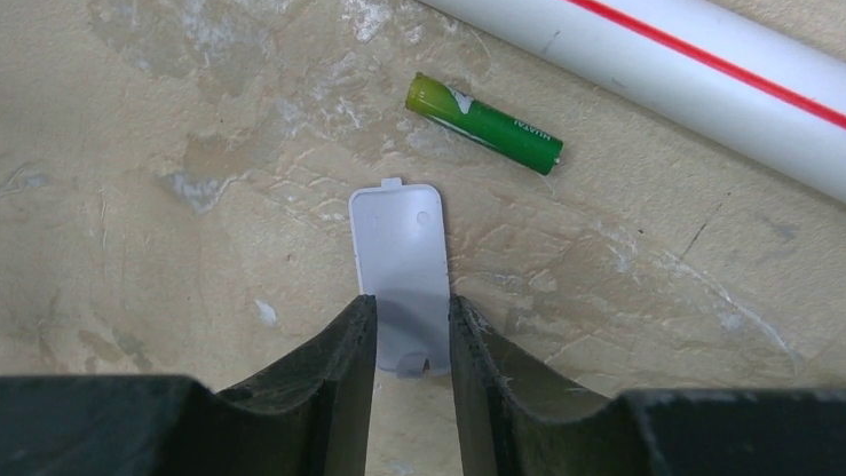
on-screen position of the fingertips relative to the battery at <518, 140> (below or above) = below
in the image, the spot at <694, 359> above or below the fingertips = below
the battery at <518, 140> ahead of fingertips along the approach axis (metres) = 0.020
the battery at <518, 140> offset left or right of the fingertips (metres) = right 0.028
